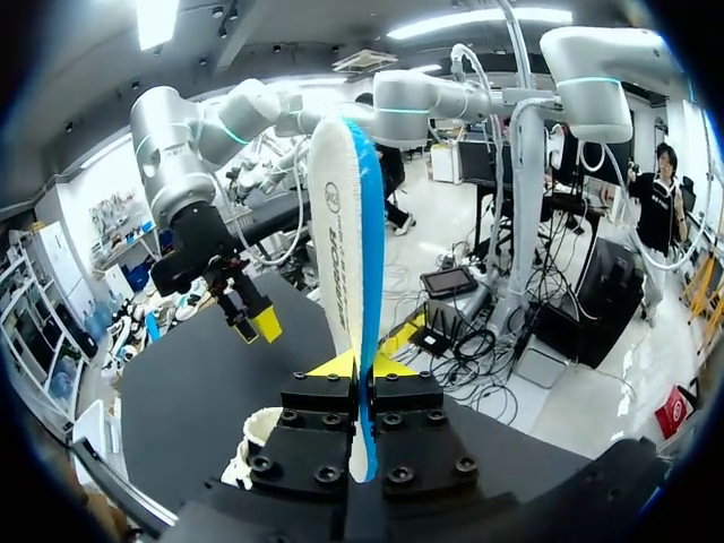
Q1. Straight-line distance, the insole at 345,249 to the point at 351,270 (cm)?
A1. 0.9 cm

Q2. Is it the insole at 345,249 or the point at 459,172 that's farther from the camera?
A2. the point at 459,172

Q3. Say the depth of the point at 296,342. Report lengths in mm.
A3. 473 mm

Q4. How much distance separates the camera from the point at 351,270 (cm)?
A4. 9.3 cm

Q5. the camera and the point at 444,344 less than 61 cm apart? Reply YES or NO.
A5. NO

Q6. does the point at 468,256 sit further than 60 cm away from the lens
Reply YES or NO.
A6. YES

